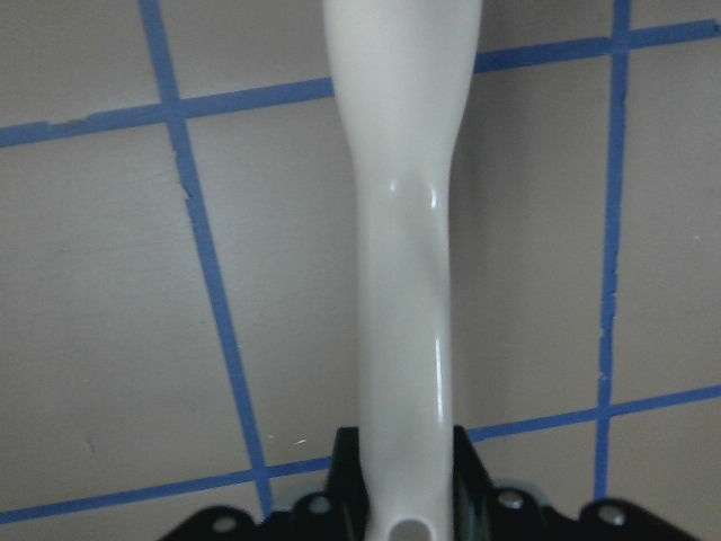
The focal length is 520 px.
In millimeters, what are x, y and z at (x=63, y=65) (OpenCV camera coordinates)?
(-148, -102, 258)

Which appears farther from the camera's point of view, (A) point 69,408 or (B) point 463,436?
(A) point 69,408

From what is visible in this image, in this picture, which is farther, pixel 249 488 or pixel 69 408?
pixel 249 488

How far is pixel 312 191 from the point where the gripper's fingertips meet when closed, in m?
0.171

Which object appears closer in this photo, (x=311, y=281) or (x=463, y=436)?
(x=463, y=436)

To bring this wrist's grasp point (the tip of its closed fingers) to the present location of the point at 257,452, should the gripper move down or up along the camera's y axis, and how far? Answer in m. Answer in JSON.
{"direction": "down", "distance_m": 0.062}

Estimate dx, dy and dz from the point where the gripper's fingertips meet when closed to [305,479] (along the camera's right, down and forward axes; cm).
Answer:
(-5.1, 8.4, 19.8)

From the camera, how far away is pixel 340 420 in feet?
1.132

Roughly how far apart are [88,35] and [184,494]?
284 mm

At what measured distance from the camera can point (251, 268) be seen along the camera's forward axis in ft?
0.996

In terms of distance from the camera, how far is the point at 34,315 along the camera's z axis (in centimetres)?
30.1

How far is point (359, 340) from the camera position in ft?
0.423

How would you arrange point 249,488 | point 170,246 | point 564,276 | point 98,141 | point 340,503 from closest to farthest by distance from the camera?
point 340,503, point 98,141, point 170,246, point 564,276, point 249,488

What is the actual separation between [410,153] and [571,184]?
0.682 ft

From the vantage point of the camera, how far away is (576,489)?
0.383 metres

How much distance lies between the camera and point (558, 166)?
29.9cm

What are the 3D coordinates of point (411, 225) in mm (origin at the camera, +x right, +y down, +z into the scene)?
(12, -11, 128)

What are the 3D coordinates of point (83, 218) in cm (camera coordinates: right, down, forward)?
(-15.1, -2.9, 28.5)

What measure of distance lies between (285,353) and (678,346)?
0.260 m

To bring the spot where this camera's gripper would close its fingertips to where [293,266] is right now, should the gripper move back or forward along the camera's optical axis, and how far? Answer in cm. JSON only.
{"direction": "forward", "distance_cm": 14.5}

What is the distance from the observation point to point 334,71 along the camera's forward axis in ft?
0.432

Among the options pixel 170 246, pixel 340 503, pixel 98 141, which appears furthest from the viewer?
pixel 170 246

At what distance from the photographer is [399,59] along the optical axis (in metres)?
0.125

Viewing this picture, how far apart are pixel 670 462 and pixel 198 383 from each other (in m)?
0.341

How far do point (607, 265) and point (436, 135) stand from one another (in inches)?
9.34

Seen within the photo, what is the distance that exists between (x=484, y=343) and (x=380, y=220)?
227mm

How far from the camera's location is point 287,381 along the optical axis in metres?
0.331
